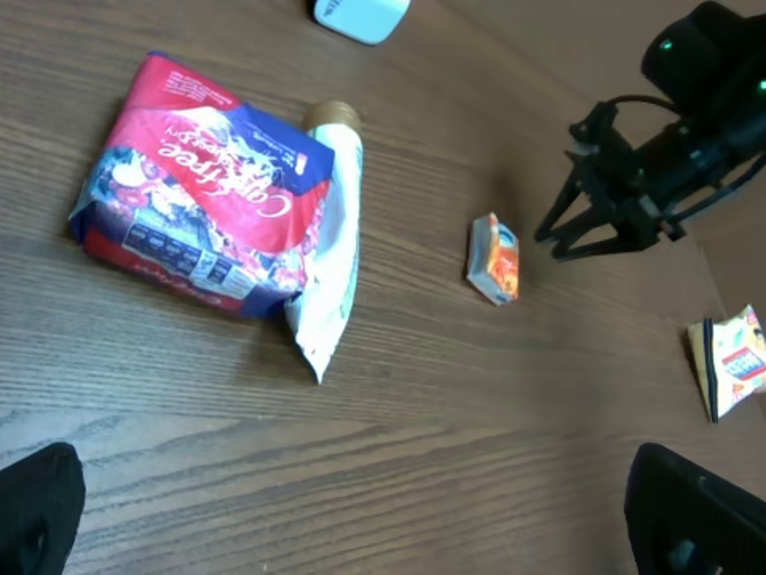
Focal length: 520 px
(1) Keeping the red-and-purple packet at 203,200 visible while masking the white tube, from which side of the image should a card slide in: left or right?
[1] left [2] right
Solution: [2] right
(2) Suppose the image were accidentally flipped horizontally. Would the white tube then show up to the left or right of the red-and-purple packet at 203,200?
[1] left [2] right
Solution: [1] left
